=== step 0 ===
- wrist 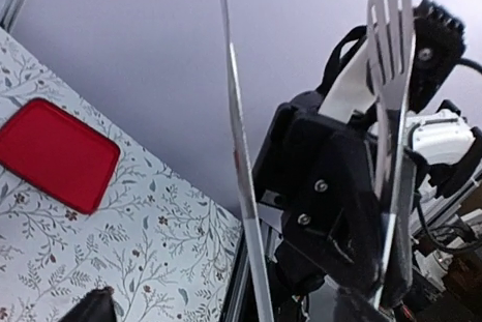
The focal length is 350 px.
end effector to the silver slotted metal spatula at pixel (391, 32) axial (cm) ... 8.8
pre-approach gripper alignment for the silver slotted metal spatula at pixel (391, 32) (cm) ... right: 7.7 / up: 6.5
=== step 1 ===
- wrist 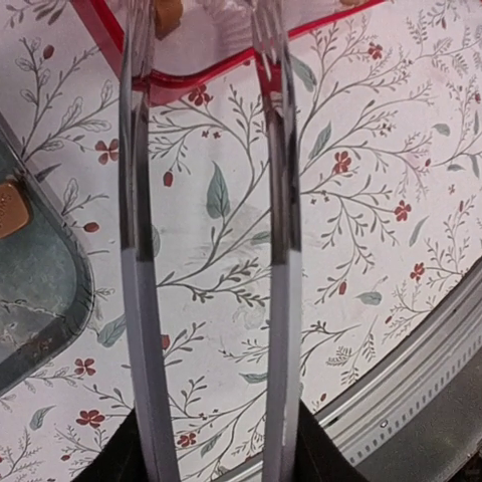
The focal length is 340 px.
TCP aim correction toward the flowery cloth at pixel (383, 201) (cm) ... right: 12.0 / up: 1.1
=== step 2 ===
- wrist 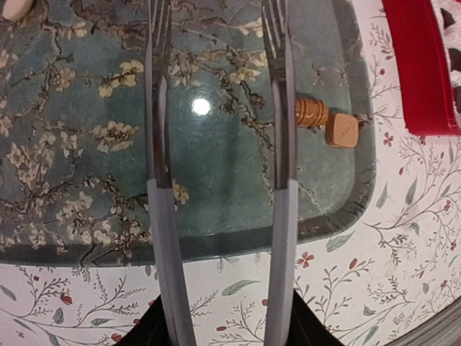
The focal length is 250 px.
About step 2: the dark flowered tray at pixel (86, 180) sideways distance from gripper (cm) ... left: 9.8
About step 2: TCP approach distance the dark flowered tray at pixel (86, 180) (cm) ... 7.0
